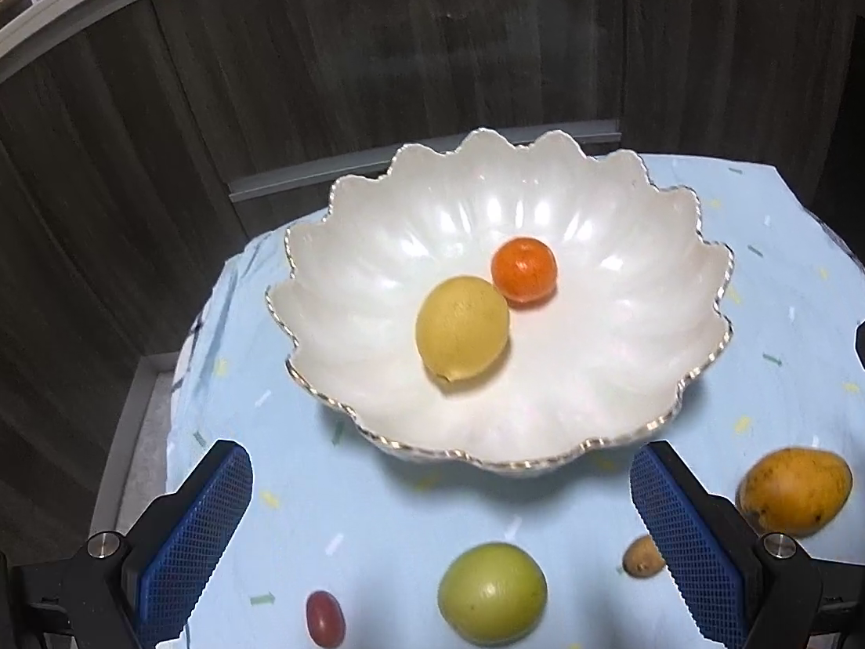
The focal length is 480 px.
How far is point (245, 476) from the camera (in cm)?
10.1
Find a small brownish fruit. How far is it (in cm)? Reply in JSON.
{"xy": [641, 556], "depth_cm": 19.5}
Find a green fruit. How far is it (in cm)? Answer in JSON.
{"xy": [492, 593], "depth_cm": 17.4}
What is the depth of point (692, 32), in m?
0.513
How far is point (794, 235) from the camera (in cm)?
33.7
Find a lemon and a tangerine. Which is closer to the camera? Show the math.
Lemon: pixel (463, 328), depth ≈ 26.3 cm
Tangerine: pixel (523, 270), depth ≈ 30.9 cm
Depths: 26.3 < 30.9
Closer: lemon
